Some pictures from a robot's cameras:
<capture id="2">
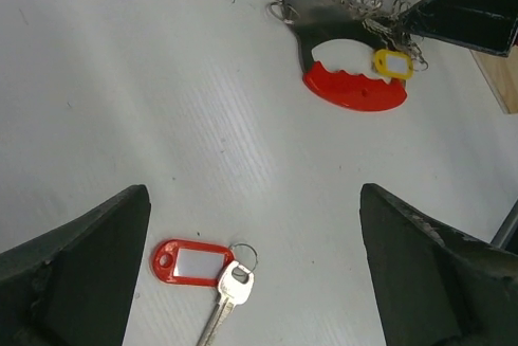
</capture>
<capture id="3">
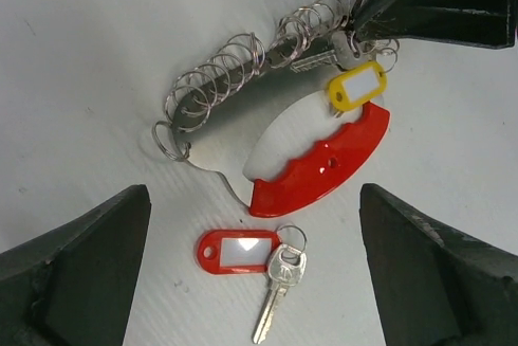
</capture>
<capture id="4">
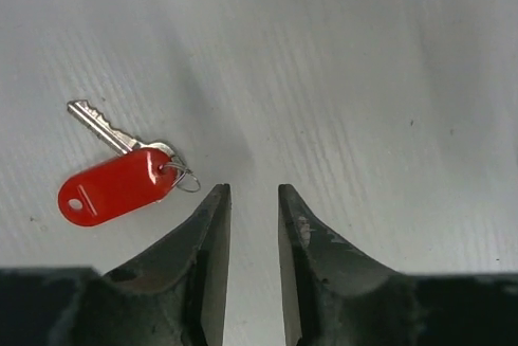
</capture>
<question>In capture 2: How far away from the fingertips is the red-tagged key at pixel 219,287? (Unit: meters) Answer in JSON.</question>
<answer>{"value_m": 0.096}</answer>
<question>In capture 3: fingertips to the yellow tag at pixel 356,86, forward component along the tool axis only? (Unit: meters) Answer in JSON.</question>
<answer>{"value_m": 0.108}</answer>
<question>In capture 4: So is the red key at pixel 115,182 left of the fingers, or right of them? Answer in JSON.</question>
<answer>{"value": "left"}</answer>
